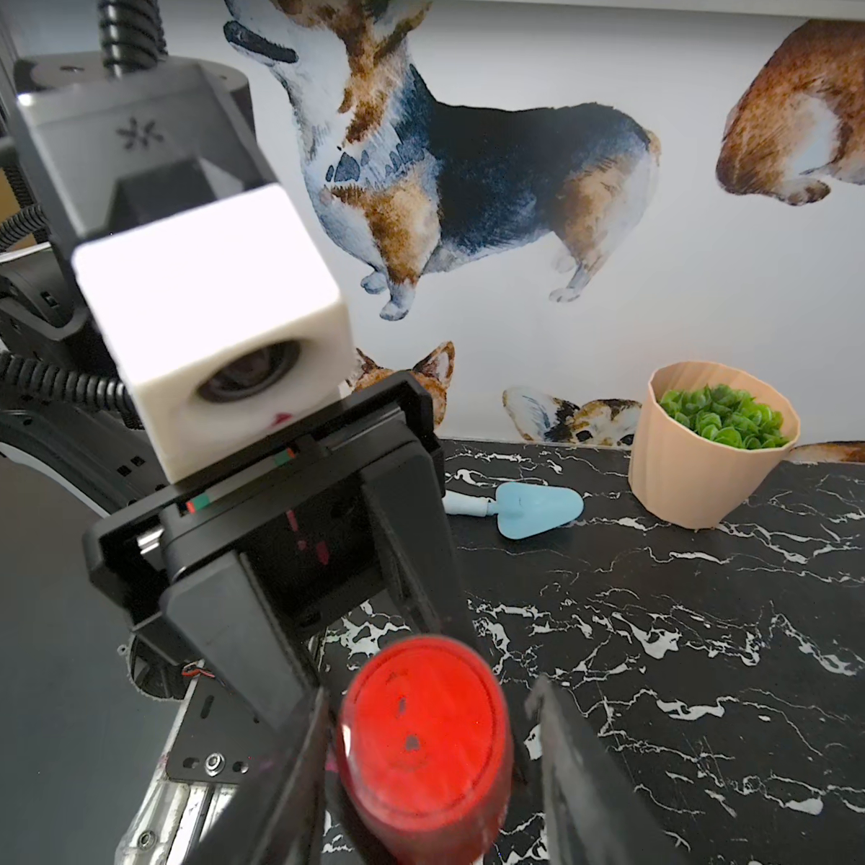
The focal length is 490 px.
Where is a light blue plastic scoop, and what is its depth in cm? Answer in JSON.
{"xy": [534, 509], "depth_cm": 50.0}
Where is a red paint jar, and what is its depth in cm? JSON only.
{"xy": [423, 746], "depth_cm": 8.4}
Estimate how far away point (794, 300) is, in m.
0.516
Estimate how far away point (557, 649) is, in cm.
41.2
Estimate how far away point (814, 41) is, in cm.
38.9
